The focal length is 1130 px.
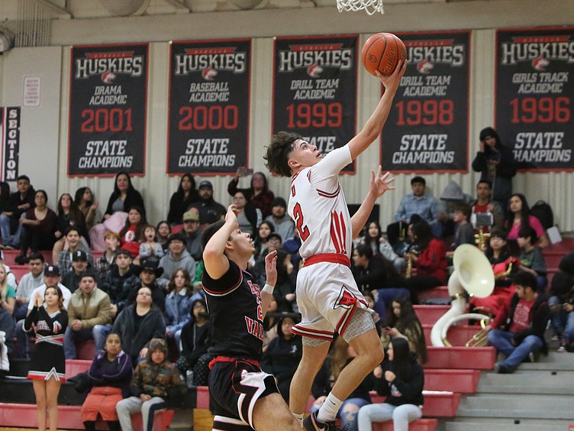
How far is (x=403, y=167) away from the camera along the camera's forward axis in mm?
19268

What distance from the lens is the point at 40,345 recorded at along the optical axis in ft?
44.7

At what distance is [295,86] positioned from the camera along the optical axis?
20032mm

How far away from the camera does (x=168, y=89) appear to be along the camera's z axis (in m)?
20.9

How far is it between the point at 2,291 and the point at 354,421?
6.70 meters

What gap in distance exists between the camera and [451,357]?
14187mm

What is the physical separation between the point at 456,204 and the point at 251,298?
1237 cm

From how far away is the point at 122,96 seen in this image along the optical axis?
21143 millimetres

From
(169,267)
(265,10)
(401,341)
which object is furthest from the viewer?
(265,10)

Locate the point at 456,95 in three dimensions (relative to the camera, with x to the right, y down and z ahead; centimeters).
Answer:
(287, -204, 1907)

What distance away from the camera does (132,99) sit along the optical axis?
21092mm

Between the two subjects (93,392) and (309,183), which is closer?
(309,183)

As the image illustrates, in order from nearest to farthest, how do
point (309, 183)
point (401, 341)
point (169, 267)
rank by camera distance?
point (309, 183)
point (401, 341)
point (169, 267)

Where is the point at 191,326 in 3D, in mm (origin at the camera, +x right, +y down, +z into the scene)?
(-1212, 1417, 14480)

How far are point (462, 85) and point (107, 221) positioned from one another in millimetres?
6577

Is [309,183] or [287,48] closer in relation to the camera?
[309,183]

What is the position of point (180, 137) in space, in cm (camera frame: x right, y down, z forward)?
(-195, -143, 2070)

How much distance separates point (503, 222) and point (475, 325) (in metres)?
2.81

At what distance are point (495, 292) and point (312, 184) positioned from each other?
8617mm

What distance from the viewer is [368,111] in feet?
64.2

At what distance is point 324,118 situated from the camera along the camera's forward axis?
64.8 ft

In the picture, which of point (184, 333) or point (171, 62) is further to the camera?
point (171, 62)

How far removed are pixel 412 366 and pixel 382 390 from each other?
0.44 metres
